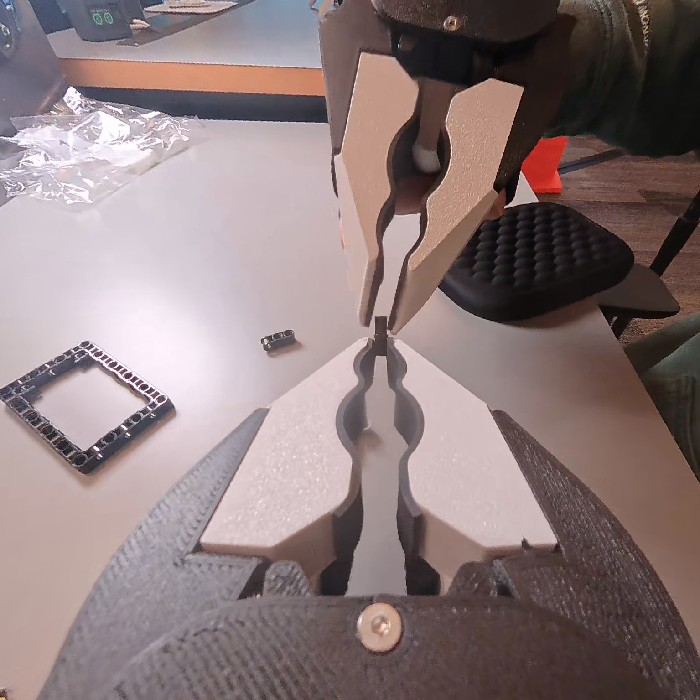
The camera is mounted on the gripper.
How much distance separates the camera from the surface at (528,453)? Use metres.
I'd say 0.078 metres.

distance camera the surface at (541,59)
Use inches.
It's 5.5 inches away.

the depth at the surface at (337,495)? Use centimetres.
I'd say 7.1 centimetres.

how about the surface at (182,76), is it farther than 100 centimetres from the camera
No.

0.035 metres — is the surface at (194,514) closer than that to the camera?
No.

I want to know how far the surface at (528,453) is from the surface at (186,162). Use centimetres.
roughly 54.6 centimetres

